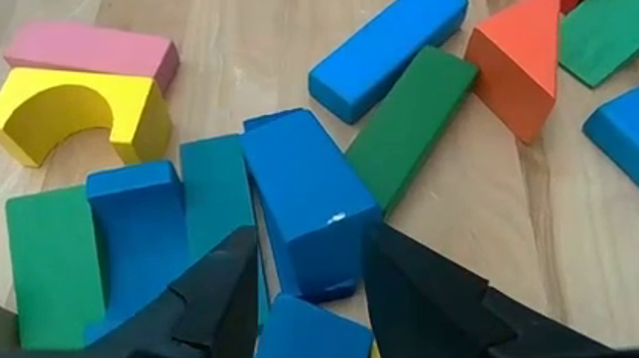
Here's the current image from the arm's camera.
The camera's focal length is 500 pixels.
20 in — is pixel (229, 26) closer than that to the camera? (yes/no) Yes.
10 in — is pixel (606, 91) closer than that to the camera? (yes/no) Yes.
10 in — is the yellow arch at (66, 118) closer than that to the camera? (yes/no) Yes.
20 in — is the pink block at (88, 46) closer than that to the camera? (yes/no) Yes.
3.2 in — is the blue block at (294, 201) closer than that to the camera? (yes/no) No.
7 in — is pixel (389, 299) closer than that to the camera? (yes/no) Yes.
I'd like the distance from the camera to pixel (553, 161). 7.7 in.
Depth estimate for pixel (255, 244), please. 3.7 in.
